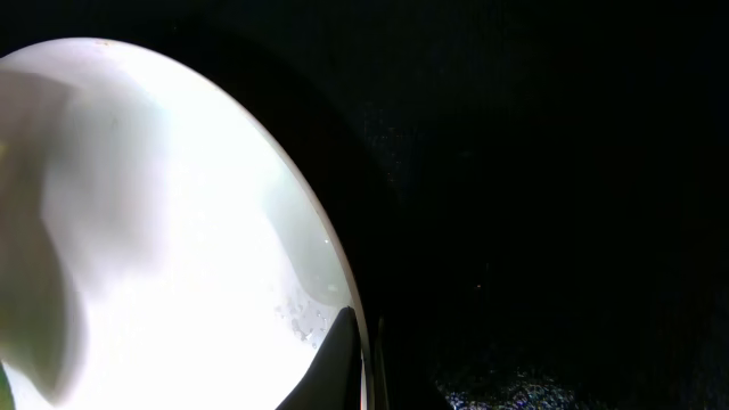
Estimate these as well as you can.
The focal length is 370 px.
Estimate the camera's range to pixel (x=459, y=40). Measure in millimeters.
90 millimeters

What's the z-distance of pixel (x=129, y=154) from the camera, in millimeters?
113 millimeters

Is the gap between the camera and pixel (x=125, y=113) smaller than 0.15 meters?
Yes

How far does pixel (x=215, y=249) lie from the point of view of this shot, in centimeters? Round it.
11 centimeters

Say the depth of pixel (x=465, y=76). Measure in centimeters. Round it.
9 centimeters

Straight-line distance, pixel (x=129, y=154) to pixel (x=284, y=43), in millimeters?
59 millimeters

